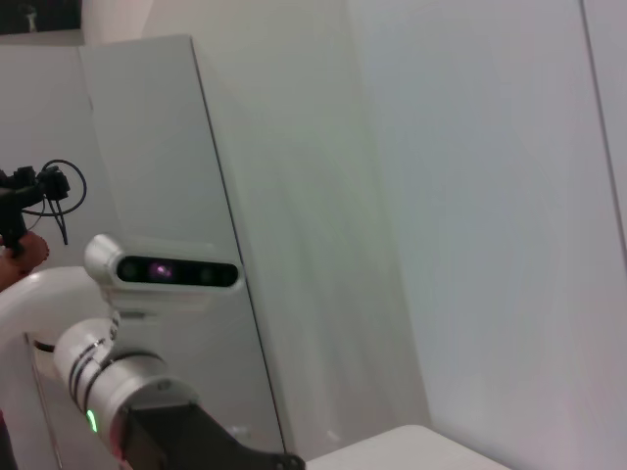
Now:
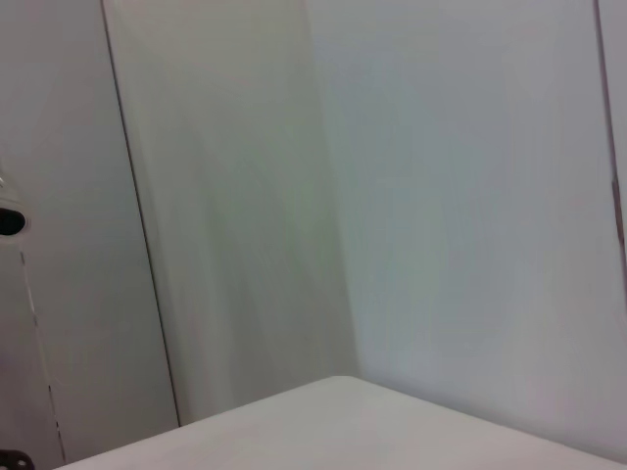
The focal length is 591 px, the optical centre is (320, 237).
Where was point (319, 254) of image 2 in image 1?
[397, 298]
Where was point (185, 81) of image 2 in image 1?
[272, 133]
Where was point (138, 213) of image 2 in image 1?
[237, 246]
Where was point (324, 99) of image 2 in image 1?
[388, 180]
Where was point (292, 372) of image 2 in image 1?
[379, 403]
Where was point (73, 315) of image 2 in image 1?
[186, 341]
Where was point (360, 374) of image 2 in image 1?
[433, 424]
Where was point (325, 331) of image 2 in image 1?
[406, 369]
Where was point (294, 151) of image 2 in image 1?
[370, 203]
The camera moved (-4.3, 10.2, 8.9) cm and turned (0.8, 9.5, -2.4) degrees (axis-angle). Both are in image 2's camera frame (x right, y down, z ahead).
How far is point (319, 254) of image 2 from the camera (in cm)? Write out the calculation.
Match in image 1: (397, 298)
Lens distortion: small
With the camera's turn undone = (397, 298) rotated by (-0.8, -9.5, 2.4) degrees = (296, 307)
Parallax in y = 307 - 254 = 53 px
Pixels from centre = 307 - 237 = 70 px
Depth = (focal length * move down - pixels from centre * move ahead) / parallax = (591 * 10.2 - 70 * 8.9) / 53 = (6028.2 - 623) / 53 = 5405.2 / 53 = 102.0 cm
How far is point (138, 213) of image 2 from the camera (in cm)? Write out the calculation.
Match in image 1: (237, 246)
Lens distortion: small
With the camera's turn undone = (237, 246) rotated by (-0.8, -9.5, 2.4) degrees = (133, 249)
Parallax in y = 249 - 213 = 36 px
Pixels from centre = 249 - 237 = 12 px
Depth = (focal length * move down - pixels from centre * move ahead) / parallax = (591 * 10.2 - 12 * 8.9) / 36 = (6028.2 - 106.8) / 36 = 5921.4 / 36 = 164.5 cm
